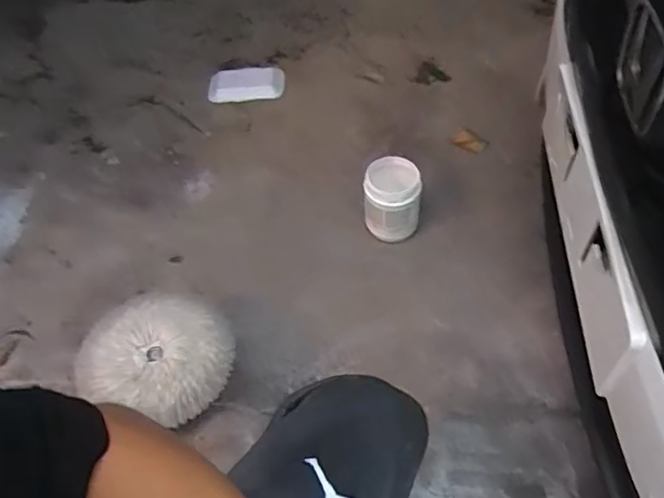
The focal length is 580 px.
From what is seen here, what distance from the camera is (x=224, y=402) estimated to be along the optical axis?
2.944ft

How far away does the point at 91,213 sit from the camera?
42.71 inches

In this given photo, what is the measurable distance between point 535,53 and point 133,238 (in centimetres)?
92.7

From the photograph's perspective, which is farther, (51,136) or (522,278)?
(51,136)

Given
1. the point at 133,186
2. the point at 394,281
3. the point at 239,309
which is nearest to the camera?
the point at 239,309

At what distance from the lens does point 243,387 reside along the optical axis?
906mm

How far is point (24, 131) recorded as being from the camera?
3.984 ft

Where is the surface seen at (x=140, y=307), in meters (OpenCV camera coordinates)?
(-0.282, 0.086, 0.850)

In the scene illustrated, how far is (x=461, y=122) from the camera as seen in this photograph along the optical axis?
119.5cm

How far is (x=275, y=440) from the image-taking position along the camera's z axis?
586 millimetres

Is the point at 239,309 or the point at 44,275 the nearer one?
the point at 239,309

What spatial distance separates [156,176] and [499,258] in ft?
2.222

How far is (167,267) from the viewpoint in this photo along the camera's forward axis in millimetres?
1027

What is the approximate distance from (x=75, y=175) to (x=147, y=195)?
0.205 m

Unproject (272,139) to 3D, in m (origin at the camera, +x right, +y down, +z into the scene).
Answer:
(-0.144, -0.264, 1.397)

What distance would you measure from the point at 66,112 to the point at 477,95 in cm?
85.2

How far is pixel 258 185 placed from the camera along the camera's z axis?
109.7cm

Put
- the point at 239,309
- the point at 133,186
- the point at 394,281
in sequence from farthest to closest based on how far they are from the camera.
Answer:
the point at 133,186 > the point at 394,281 > the point at 239,309

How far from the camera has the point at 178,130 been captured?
1239mm

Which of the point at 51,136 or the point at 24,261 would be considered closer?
the point at 24,261

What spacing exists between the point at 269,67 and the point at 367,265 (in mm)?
519

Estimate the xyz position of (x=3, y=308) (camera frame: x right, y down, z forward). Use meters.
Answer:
(-0.570, 0.103, 0.998)

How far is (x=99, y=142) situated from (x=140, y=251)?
0.279m
